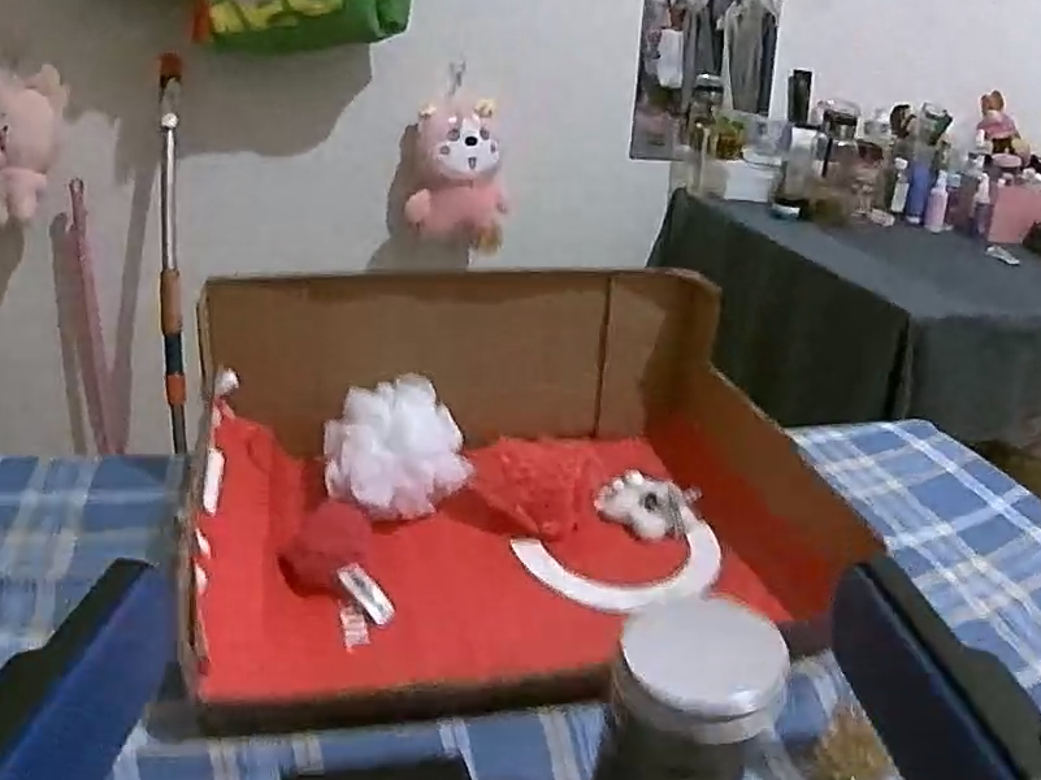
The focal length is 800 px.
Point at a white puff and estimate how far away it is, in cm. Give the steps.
Location: (397, 446)
Opposite edges: (326, 468), (461, 434)
Apparent span = √((461 − 326)² + (468 − 434)²) = 139 px
Actual span ≈ 8.7 cm
Depth = focal length × actual span ÷ apparent span = 800 × 8.7 ÷ 139 = 50.1 cm
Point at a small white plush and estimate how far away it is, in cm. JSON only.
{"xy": [643, 505], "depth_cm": 52.3}
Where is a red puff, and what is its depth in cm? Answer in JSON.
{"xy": [539, 489], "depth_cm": 47.9}
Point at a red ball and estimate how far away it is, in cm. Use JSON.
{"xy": [328, 547], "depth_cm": 42.5}
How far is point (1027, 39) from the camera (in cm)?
155.7
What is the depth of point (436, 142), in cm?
126.2
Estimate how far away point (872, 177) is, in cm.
132.6
